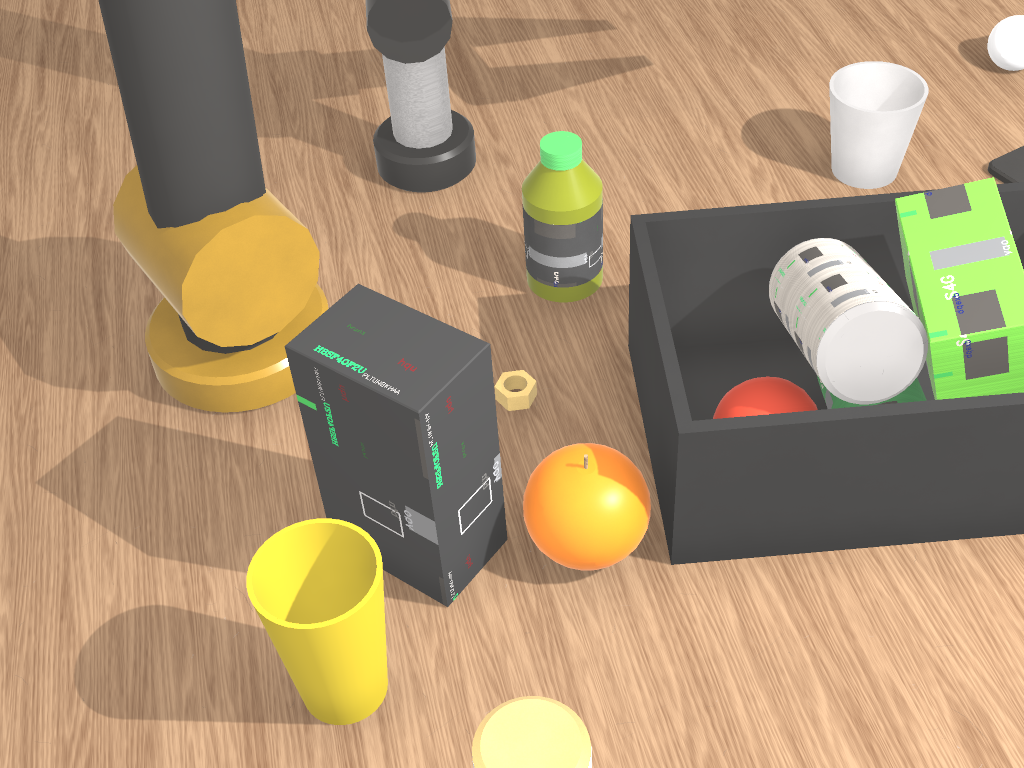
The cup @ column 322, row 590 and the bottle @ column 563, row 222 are 13.3 in apart.
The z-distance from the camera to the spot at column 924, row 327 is 29.7 in.
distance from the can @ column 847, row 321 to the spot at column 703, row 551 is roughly 6.6 in
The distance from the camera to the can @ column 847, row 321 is 28.9 in.
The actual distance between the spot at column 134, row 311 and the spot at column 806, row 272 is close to 20.3 in.
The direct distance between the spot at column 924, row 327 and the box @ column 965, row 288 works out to 1.3 in.
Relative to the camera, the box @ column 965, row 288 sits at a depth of 29.3 in.
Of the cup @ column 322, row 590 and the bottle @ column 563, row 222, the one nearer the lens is the cup.
